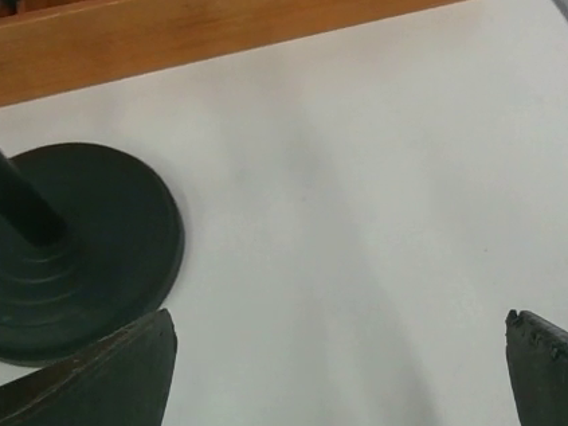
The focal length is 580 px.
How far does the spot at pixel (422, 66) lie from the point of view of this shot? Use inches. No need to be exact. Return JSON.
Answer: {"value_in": 13}
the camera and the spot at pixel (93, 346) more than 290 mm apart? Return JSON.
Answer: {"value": false}
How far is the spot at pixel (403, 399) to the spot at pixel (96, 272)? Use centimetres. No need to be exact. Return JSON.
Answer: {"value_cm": 14}
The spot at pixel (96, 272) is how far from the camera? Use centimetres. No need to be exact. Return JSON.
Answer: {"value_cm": 26}
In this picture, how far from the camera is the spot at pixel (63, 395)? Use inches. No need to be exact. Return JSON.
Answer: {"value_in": 4}
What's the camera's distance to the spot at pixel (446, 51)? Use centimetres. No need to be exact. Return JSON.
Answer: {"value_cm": 34}
